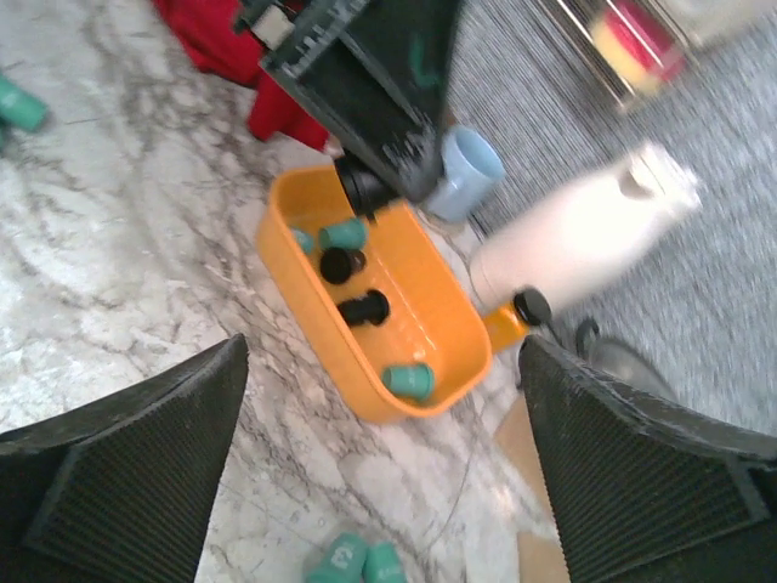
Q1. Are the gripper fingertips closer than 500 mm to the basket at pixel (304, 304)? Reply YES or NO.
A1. YES

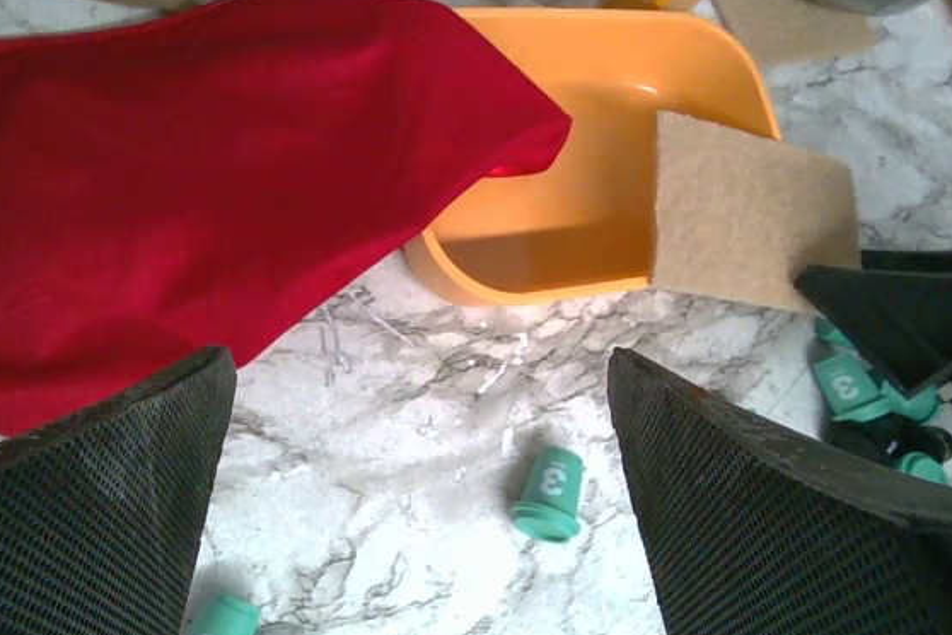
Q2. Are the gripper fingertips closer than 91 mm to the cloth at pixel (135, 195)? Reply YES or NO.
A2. NO

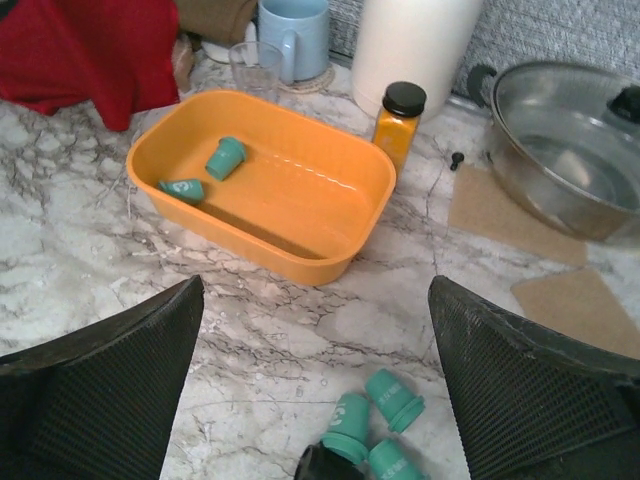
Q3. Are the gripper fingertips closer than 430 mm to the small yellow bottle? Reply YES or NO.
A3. YES

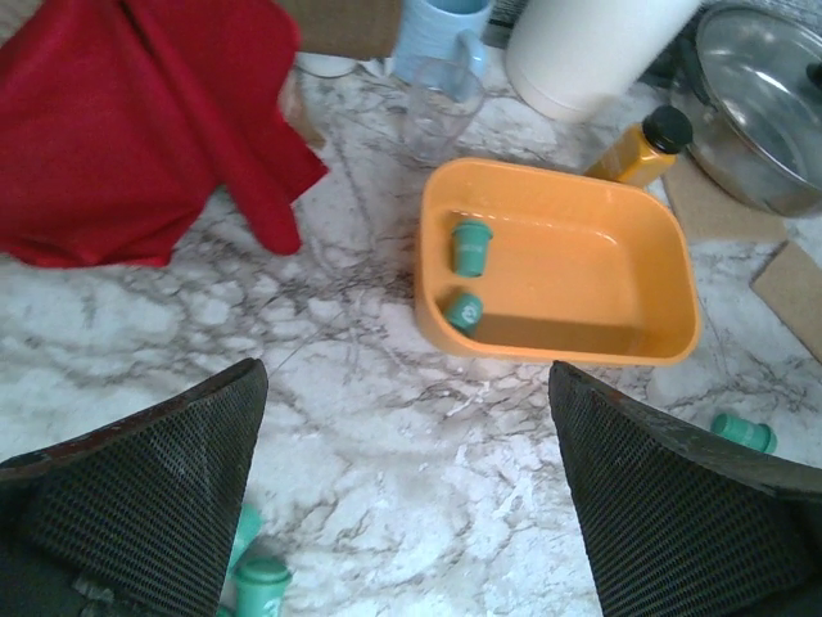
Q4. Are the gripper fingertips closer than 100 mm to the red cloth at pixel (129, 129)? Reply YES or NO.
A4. NO

